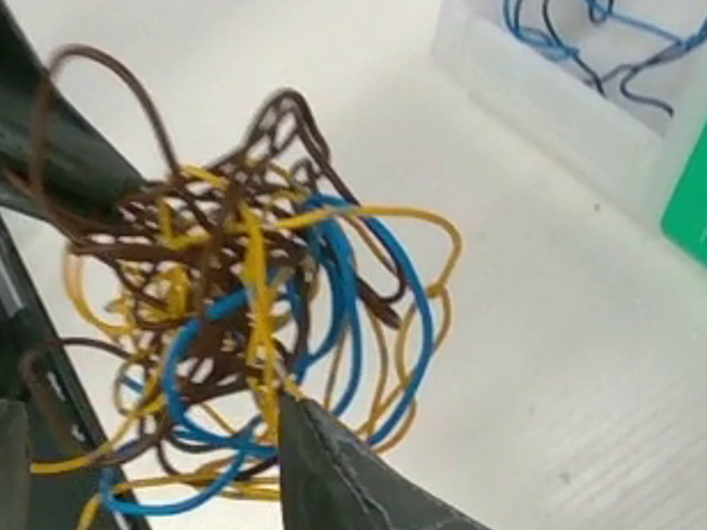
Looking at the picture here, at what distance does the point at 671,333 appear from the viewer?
371mm

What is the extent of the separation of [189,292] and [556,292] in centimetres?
23.7

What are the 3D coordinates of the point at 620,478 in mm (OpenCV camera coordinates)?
(88, 73, 357)

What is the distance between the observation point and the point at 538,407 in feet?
1.239

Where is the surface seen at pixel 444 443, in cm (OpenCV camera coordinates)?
(3.2, 6.8, 38.6)

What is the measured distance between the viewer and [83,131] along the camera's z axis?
192 mm

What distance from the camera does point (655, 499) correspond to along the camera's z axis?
1.149 feet

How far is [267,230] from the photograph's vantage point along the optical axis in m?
0.179

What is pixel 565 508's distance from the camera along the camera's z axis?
1.179 ft

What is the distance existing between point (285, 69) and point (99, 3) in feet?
0.504

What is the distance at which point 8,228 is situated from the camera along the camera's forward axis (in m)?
0.534

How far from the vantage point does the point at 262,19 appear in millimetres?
515

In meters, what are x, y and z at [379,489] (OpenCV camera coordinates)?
(0.002, 0.024, 0.106)

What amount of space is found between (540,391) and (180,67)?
0.264 m

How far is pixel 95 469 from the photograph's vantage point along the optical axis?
440 mm
